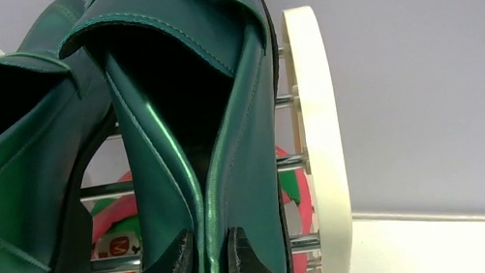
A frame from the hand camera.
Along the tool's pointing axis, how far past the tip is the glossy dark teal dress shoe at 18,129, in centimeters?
5.3

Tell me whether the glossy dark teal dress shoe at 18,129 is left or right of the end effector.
left

